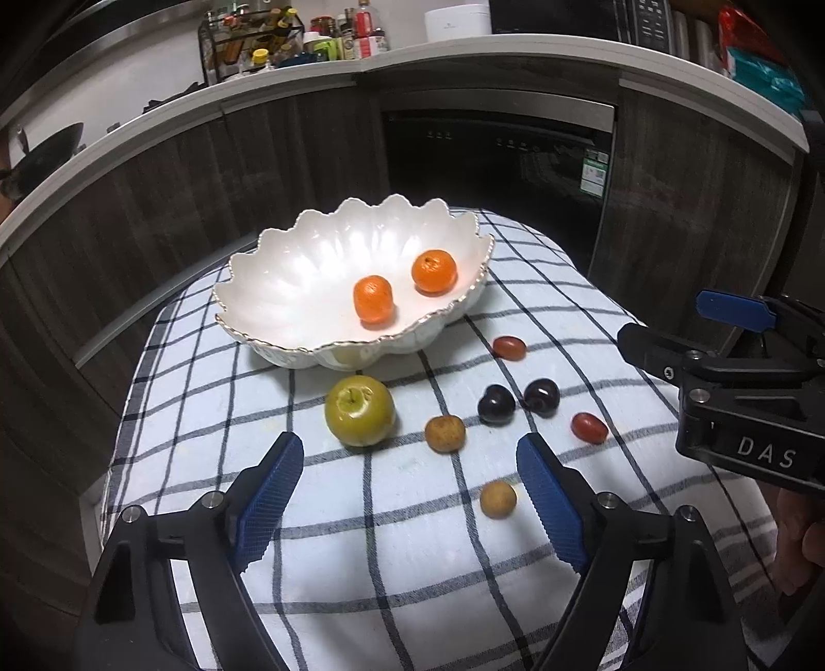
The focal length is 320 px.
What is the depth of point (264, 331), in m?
0.285
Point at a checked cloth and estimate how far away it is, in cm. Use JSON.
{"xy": [385, 567], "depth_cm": 15.4}
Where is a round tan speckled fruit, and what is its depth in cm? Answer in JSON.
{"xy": [445, 434], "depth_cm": 19.7}
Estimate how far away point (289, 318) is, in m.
0.322
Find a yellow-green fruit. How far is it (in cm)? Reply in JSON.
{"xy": [359, 409], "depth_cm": 19.5}
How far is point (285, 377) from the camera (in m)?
0.270
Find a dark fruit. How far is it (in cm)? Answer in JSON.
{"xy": [496, 406], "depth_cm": 20.9}
